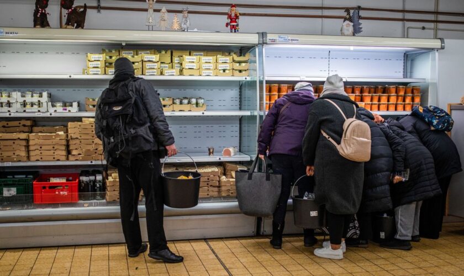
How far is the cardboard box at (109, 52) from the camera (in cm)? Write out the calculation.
Edge pixels: (101, 52), (119, 53)
Real size ≈ 18.8 cm
Size in the image = √((119 - 101)² + (53 - 52)²) = 18 px
Focal length ≈ 450 px
Distance = focal length × real size / size in the image = 450 × 18.8 / 18 = 470.0 cm
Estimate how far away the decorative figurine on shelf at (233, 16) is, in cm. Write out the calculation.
Edge pixels: (233, 4), (231, 32)
Real size ≈ 32.4 cm
Size in the image = √((233 - 231)² + (32 - 4)²) = 28 px
Distance = focal length × real size / size in the image = 450 × 32.4 / 28 = 520.7 cm
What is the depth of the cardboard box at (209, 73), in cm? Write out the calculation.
Edge pixels: (200, 73), (216, 73)
Real size ≈ 18.3 cm
Size in the image = 216 - 200 = 16 px
Distance = focal length × real size / size in the image = 450 × 18.3 / 16 = 514.7 cm
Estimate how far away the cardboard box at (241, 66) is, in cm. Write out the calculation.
Edge pixels: (232, 66), (248, 66)
Real size ≈ 18.3 cm
Size in the image = 248 - 232 = 16 px
Distance = focal length × real size / size in the image = 450 × 18.3 / 16 = 514.7 cm
